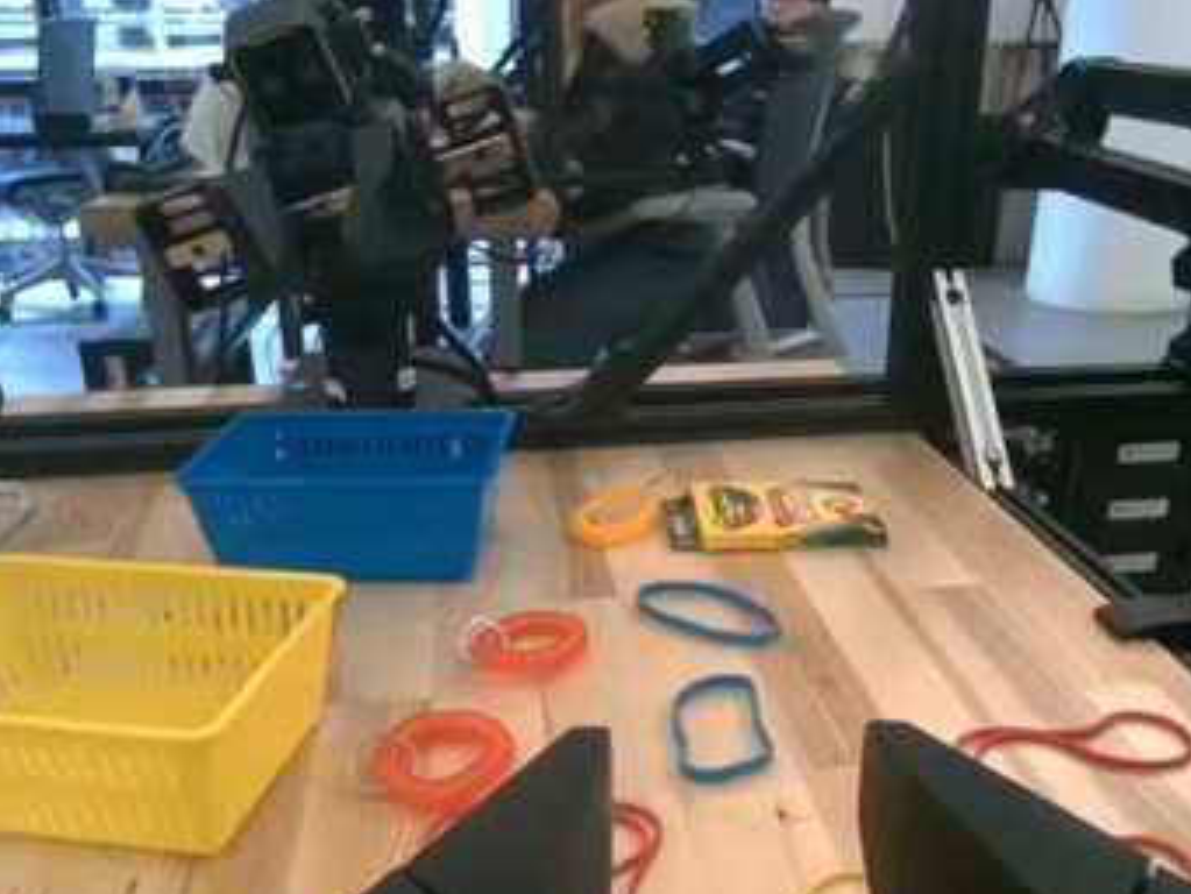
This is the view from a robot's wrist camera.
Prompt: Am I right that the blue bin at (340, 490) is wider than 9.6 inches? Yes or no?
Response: No.

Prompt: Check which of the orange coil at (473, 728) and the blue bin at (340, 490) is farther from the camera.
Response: The blue bin.

